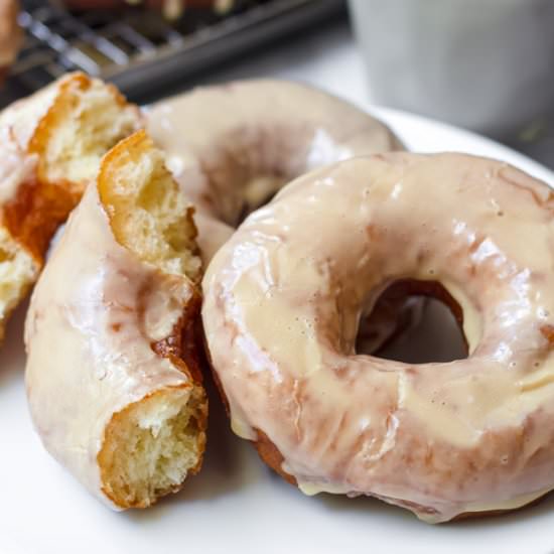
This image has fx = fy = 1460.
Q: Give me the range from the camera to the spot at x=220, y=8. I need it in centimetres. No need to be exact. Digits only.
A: 54
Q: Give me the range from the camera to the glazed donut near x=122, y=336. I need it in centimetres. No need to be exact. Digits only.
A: 34
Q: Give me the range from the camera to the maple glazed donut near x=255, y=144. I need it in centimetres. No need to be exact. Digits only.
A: 40
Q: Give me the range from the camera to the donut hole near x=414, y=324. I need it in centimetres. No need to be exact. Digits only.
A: 38
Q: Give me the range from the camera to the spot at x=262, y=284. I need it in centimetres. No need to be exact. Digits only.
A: 34
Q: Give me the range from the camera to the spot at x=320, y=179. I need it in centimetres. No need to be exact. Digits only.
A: 36
